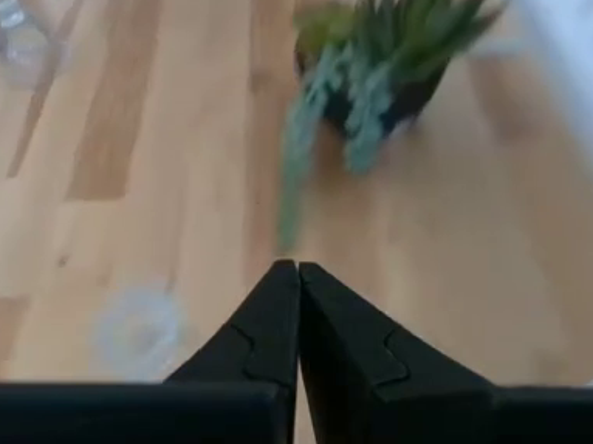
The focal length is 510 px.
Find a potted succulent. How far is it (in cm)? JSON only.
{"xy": [378, 45], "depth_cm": 30.2}
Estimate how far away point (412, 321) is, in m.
0.284
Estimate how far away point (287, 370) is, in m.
0.062
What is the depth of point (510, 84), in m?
0.385
